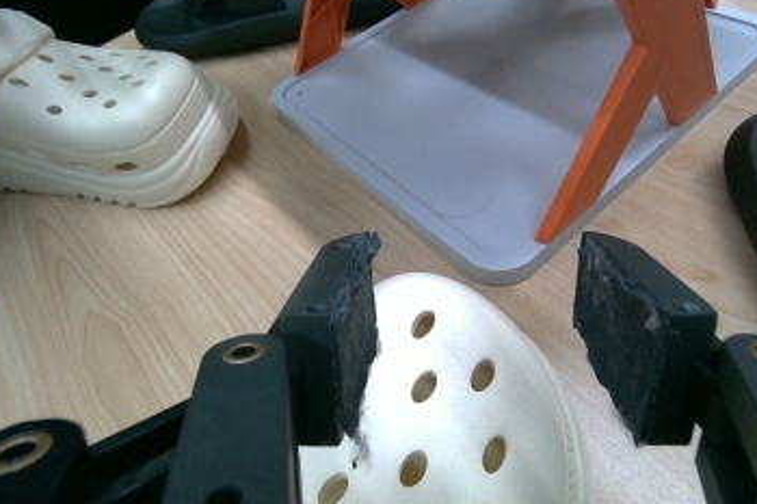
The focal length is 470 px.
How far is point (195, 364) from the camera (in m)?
0.228
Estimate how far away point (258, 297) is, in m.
0.246
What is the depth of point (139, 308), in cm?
25.5
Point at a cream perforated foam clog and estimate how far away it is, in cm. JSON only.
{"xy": [109, 122], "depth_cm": 26.1}
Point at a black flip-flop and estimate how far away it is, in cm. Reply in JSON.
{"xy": [208, 20], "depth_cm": 41.2}
